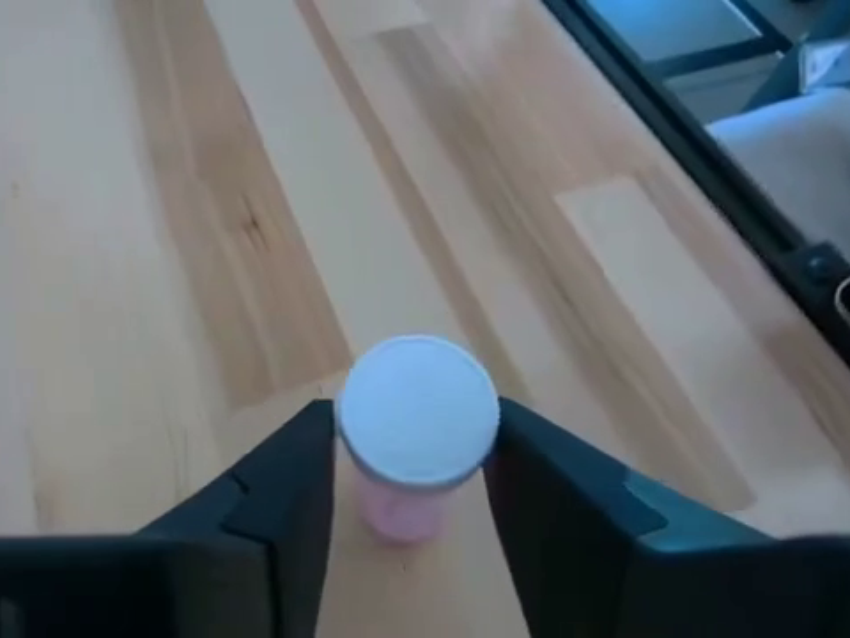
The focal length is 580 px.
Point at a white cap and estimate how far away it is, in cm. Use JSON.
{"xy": [415, 412], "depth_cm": 9.5}
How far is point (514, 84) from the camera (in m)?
0.230
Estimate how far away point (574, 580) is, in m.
0.070
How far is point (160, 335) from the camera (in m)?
0.169
